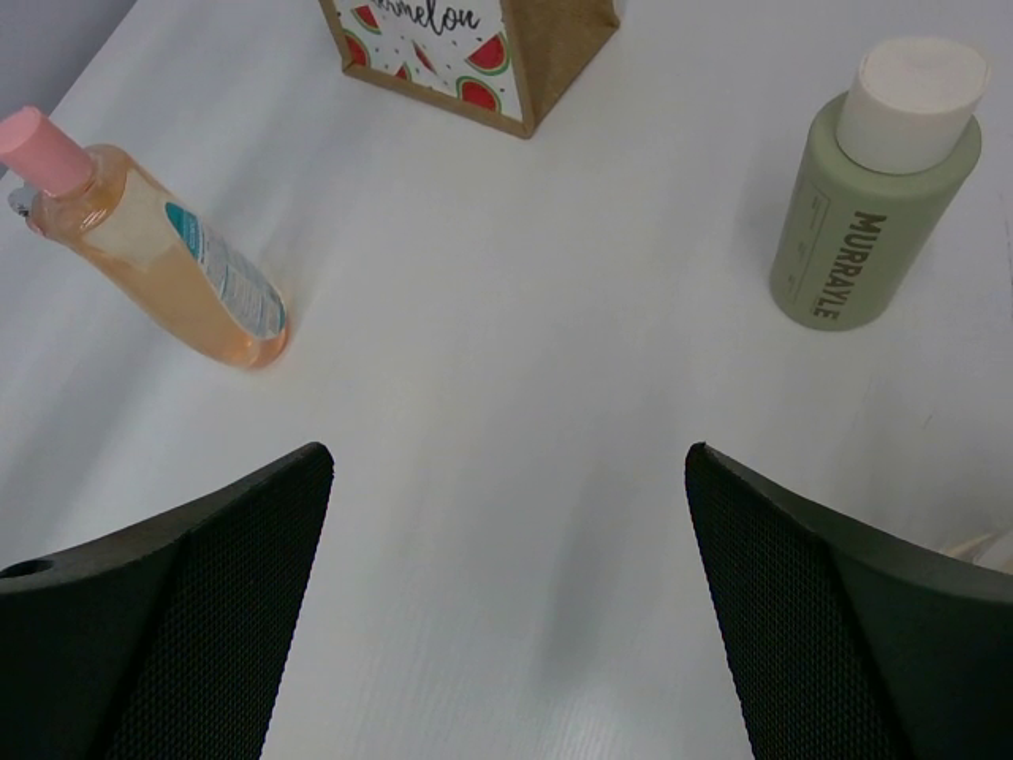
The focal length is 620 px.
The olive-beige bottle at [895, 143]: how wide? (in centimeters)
roughly 6.8cm

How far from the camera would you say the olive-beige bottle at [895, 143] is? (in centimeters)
Roughly 25.1cm.

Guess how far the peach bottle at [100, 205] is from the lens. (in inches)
It's 12.4in away.

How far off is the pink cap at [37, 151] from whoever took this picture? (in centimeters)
I'd say 29.2cm.

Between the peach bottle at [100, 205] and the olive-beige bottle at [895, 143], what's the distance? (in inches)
About 14.8in.

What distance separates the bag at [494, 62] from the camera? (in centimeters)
I'd estimate 45.1cm.

